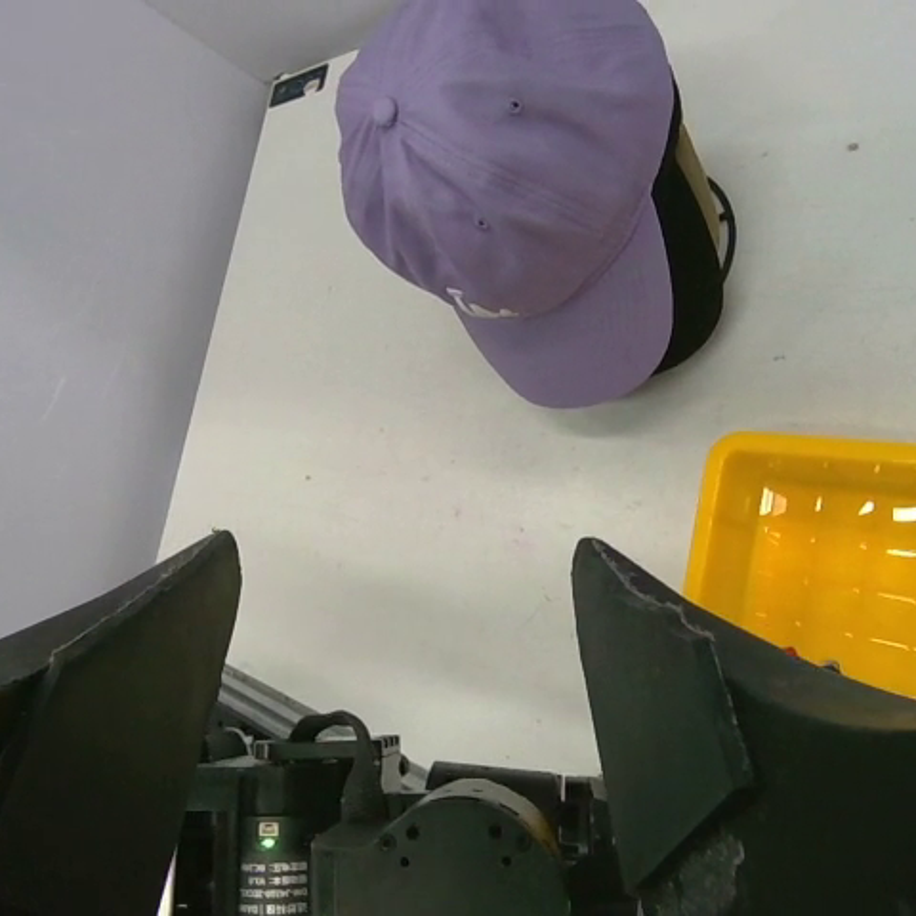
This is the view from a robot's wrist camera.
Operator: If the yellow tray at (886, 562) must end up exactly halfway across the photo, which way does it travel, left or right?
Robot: Left.
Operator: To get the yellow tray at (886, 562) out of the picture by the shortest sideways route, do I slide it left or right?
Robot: Right.
